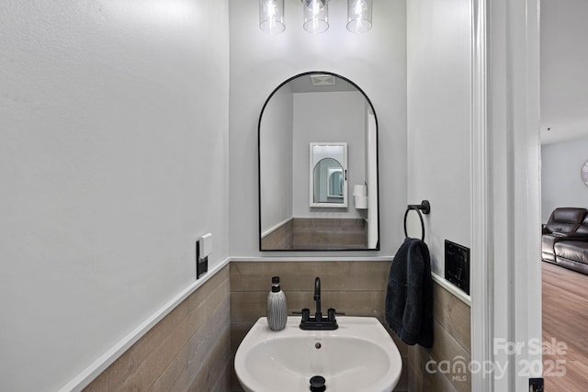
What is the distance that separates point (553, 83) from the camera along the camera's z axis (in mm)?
3061

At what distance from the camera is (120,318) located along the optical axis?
2.11 feet

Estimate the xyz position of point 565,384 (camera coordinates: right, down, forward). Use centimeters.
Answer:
(181, 126, 201)

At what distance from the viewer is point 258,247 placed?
1468 millimetres

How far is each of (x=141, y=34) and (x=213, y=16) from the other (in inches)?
25.5

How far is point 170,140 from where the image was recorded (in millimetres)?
862

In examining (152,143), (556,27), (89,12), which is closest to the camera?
(89,12)

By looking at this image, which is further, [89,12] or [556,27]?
[556,27]

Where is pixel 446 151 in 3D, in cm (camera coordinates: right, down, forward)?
(52, -15, 103)

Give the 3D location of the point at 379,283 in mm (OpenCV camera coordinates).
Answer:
(405, 412, 1420)

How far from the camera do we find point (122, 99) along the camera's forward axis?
0.65 meters

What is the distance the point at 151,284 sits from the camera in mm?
762

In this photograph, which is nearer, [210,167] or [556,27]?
[210,167]

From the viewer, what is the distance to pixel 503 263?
0.78 metres

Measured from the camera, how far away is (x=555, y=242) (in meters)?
5.23

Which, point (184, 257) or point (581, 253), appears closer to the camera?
point (184, 257)

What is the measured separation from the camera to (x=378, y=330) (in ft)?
4.31

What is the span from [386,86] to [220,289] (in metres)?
1.22

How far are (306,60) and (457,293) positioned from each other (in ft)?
3.89

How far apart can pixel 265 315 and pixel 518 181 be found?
1.15 meters

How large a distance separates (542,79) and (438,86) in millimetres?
2821

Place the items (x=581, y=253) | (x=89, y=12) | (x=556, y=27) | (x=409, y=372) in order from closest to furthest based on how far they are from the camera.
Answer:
(x=89, y=12) → (x=409, y=372) → (x=556, y=27) → (x=581, y=253)

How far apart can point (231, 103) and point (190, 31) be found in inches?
18.8
